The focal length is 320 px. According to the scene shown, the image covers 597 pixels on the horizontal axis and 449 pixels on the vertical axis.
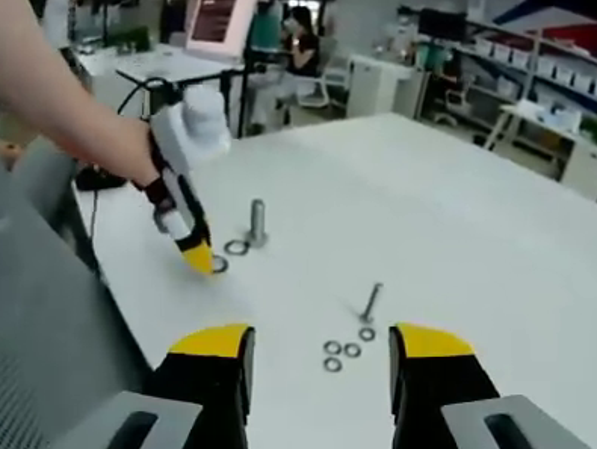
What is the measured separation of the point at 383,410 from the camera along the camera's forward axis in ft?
0.859

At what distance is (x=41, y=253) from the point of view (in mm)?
251

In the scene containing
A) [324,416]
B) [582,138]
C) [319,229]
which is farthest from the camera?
[582,138]

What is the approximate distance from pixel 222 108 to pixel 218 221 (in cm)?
23.7

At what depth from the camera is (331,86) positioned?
3614mm

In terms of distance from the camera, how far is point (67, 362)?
0.212 meters

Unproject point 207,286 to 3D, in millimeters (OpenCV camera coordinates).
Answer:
(-110, 77, 377)

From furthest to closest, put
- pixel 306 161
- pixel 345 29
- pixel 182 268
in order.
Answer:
pixel 345 29 > pixel 306 161 > pixel 182 268

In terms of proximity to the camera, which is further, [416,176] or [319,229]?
[416,176]

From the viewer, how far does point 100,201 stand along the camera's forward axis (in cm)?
48.7

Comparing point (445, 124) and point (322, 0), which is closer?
point (445, 124)

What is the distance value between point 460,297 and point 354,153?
49.5 centimetres

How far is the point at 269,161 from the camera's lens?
70.0 centimetres

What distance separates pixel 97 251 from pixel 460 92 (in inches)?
185.97

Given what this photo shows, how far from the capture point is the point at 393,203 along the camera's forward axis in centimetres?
59.7

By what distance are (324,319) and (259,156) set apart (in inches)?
18.05

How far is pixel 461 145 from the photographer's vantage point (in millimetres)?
988

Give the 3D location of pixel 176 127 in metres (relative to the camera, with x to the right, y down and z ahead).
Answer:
(-0.113, -0.086, 0.269)

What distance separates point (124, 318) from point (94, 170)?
354mm

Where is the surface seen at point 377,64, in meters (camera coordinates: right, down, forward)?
(0.882, -1.780, 3.186)

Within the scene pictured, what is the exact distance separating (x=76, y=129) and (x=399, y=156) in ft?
2.506

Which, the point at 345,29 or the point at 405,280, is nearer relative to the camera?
the point at 405,280

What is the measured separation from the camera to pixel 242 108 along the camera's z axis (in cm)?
202.8
